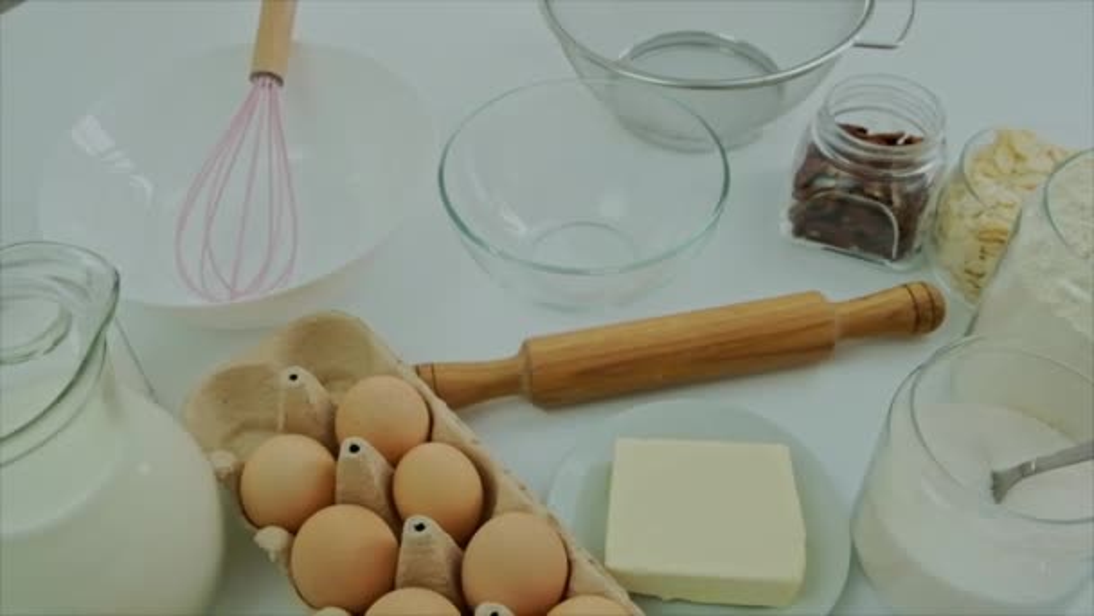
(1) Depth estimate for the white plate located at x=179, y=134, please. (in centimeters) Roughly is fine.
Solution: 109 cm
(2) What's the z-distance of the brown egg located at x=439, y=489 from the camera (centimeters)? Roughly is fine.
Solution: 87 cm
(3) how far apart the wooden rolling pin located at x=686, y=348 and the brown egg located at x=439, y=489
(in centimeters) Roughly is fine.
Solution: 18 cm
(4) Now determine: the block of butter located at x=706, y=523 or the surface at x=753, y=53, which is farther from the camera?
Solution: the surface at x=753, y=53
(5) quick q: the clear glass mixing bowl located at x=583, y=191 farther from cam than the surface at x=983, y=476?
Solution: yes
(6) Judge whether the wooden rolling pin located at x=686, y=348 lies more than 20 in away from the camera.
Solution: yes
